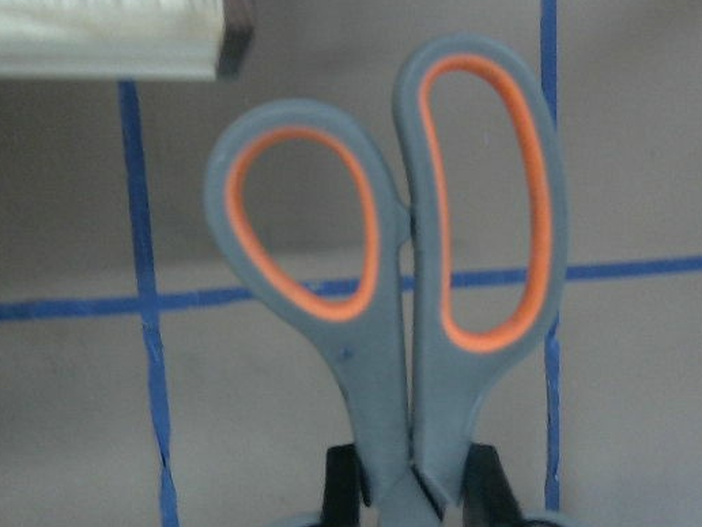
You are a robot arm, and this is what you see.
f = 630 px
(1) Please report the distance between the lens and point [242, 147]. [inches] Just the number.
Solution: 5.3
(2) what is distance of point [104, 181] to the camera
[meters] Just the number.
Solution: 0.343
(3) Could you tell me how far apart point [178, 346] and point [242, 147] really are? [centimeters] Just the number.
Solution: 24.9
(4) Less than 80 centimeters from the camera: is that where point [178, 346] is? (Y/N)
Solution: Y
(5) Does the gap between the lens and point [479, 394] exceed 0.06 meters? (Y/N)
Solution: Y
